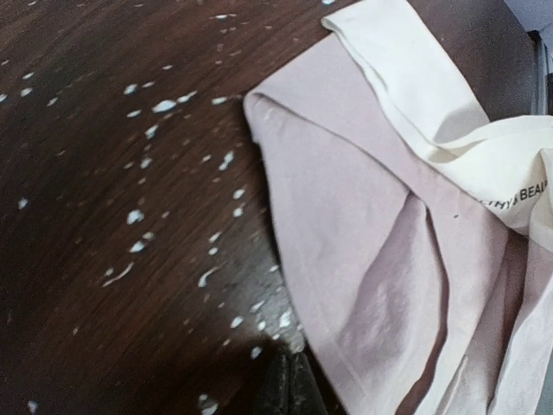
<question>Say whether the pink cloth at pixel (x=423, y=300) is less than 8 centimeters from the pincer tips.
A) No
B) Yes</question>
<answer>B) Yes</answer>
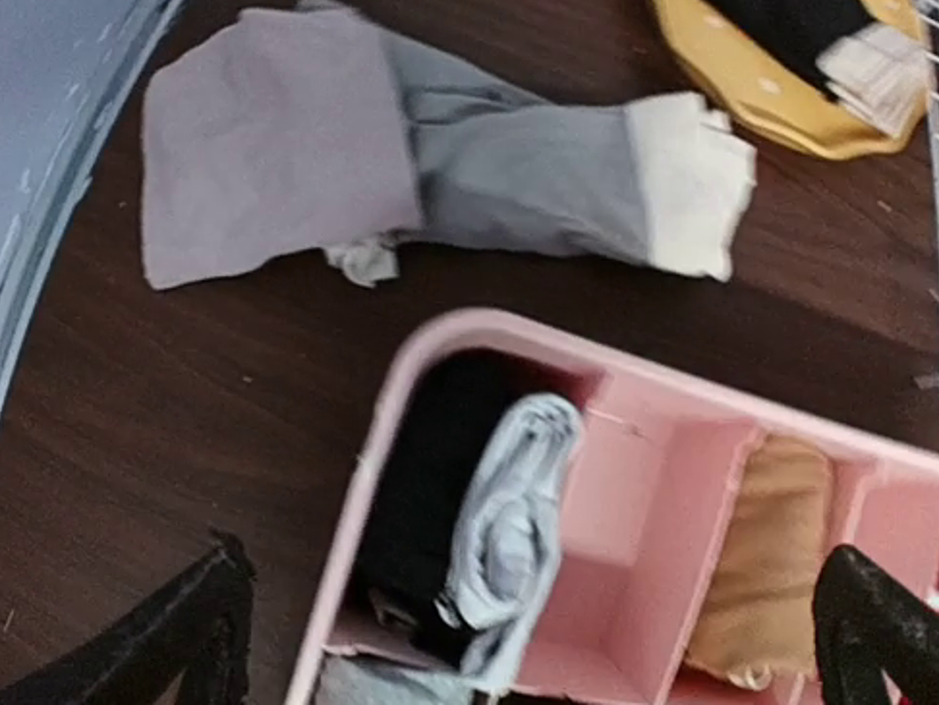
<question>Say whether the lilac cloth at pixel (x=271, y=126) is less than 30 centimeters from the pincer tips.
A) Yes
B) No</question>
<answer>A) Yes</answer>
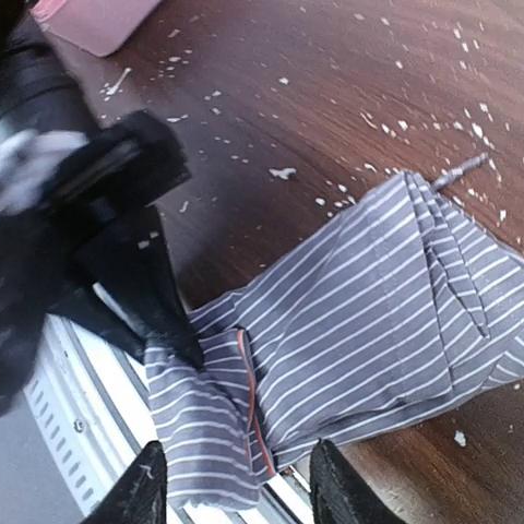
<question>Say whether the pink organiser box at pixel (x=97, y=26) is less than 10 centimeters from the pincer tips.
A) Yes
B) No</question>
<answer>B) No</answer>
